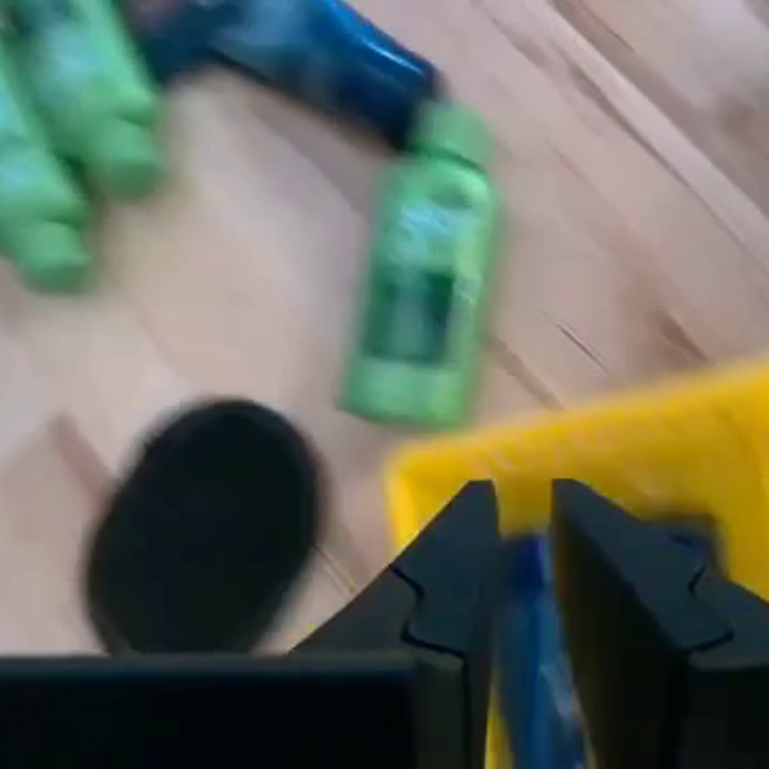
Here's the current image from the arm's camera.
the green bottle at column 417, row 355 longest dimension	99 mm.
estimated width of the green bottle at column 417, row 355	35 mm.
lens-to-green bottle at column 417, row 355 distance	202 mm.
